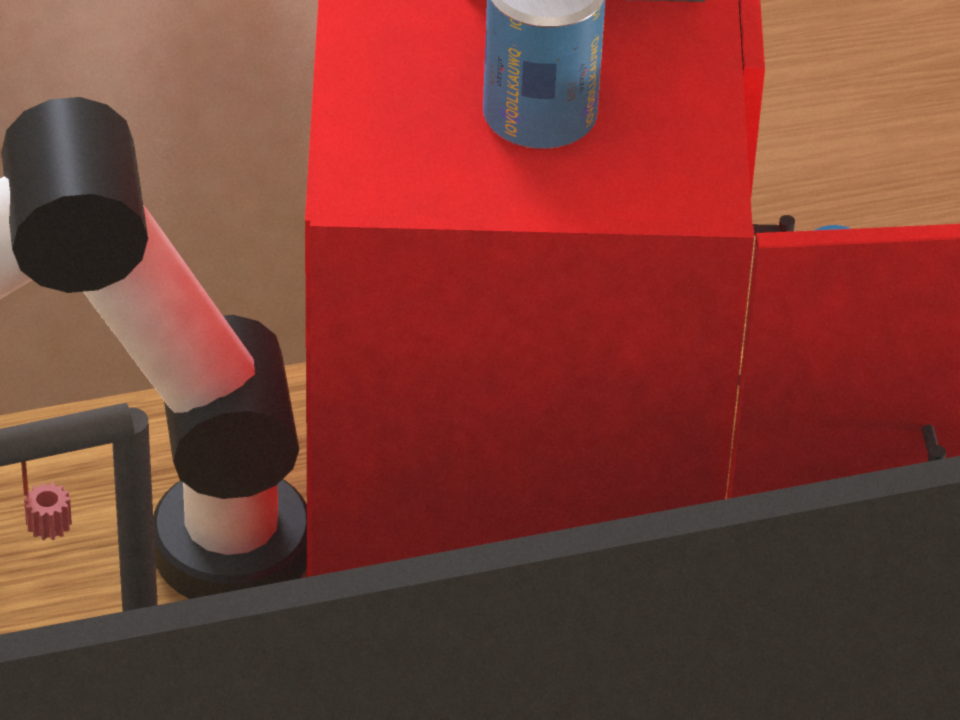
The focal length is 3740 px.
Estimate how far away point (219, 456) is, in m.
2.66
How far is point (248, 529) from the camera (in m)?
2.74
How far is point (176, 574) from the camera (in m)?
2.75
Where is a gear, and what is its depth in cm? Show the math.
Location: (48, 511)
Opposite edges: (45, 484), (50, 538)
Span in the image = √((50 - 45)² + (538 - 484)²) = 54 px
Actual span ≈ 3.5 cm
Distance from the camera = focal length × actual span / span in the image = 3740 × 3.5 / 54 = 242.4 cm
